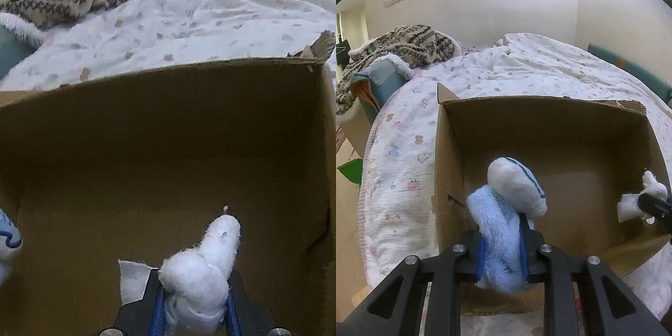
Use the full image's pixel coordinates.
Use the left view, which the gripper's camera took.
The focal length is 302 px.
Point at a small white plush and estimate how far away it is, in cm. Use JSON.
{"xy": [203, 271], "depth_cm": 9.8}
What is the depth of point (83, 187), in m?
0.263
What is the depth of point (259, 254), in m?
0.212
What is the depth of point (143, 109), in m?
0.187
